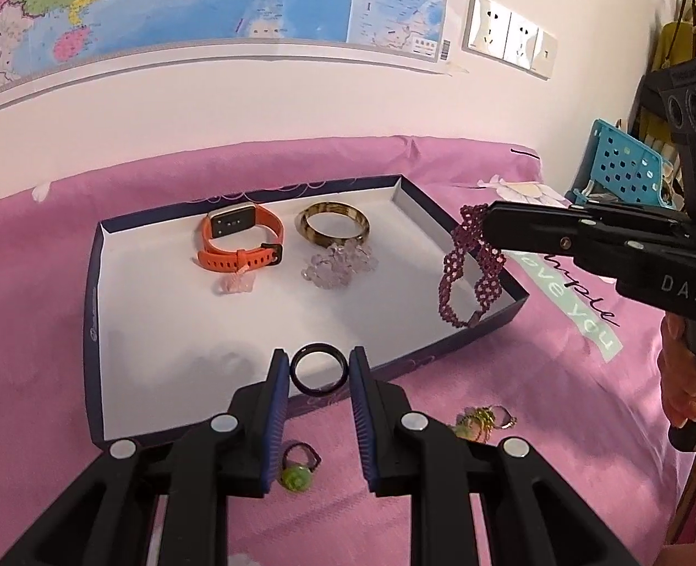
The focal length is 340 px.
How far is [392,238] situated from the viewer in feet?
1.02

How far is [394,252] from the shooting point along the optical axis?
11.62 inches

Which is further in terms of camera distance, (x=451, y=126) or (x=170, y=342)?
(x=451, y=126)

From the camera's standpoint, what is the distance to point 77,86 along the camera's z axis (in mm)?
191

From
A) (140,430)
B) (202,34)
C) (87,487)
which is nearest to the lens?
(87,487)

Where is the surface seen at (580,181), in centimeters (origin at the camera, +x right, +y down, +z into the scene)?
(67.7, -28.1, 77.3)

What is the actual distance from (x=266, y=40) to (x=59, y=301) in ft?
0.98

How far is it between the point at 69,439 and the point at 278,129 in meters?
0.34

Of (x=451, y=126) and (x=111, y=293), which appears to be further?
(x=451, y=126)

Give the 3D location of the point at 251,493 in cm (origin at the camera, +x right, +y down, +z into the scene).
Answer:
(-2.1, 5.0, 6.6)

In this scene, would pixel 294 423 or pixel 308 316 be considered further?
pixel 308 316

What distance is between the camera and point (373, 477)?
70mm

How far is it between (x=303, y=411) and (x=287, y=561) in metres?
0.08

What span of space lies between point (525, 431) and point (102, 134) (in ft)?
1.40

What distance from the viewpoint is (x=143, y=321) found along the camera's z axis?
194 mm

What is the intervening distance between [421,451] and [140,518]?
0.07 metres

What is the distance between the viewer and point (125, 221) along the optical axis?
0.23 metres

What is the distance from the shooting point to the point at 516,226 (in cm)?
13.6

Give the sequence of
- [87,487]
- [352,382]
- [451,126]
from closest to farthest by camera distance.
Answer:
[87,487] → [352,382] → [451,126]

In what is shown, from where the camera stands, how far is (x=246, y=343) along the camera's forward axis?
20.2cm

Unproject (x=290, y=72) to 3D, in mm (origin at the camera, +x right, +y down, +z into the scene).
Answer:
(-55, -216, 296)

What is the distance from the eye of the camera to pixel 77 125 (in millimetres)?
215

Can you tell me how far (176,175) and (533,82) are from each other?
0.59 metres
